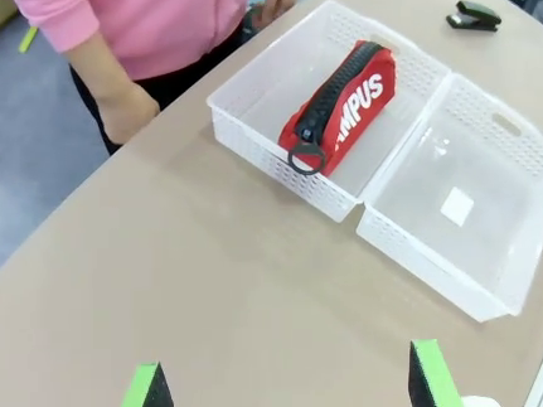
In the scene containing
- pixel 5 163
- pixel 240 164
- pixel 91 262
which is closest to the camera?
pixel 91 262

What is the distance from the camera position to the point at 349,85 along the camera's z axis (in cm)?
52.9

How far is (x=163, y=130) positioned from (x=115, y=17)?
196 mm

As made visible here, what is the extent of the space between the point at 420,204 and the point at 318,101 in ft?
0.64

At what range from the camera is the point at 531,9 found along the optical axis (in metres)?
2.08

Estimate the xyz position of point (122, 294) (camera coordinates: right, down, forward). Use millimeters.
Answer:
(-161, 97, 470)

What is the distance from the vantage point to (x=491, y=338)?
504 mm

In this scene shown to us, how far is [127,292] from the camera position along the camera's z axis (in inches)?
18.58

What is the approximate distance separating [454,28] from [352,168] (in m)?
0.43

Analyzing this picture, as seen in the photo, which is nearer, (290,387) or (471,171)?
(290,387)

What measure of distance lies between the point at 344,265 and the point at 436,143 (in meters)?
0.25

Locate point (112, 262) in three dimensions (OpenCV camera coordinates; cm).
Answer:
(-17.7, 6.5, 48.6)

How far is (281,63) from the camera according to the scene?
2.042 feet

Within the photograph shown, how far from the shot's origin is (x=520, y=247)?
539mm

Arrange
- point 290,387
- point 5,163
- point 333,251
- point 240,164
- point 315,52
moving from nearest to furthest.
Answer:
point 290,387 → point 333,251 → point 240,164 → point 315,52 → point 5,163

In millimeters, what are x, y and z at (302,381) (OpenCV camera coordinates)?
(34, 185, 453)

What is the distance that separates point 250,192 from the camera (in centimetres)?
55.4

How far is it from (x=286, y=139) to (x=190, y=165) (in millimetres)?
125

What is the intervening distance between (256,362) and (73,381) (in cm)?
19.4

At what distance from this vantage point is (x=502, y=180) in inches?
24.51

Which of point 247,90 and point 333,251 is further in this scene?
point 247,90

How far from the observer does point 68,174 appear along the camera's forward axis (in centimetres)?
155.6

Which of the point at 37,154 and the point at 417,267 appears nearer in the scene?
the point at 417,267
